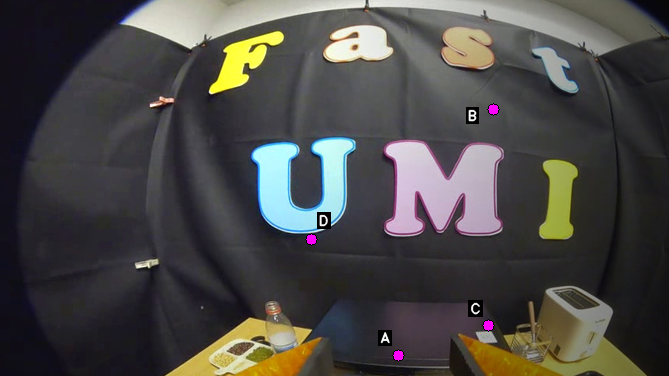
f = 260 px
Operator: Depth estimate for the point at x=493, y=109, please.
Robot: 71.6 cm
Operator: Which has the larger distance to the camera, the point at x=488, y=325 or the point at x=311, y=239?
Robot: The point at x=311, y=239
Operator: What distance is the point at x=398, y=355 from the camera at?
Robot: 28.1 cm
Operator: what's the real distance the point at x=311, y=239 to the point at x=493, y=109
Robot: 77.8 cm
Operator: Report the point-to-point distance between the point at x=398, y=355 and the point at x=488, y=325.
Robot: 18.8 cm
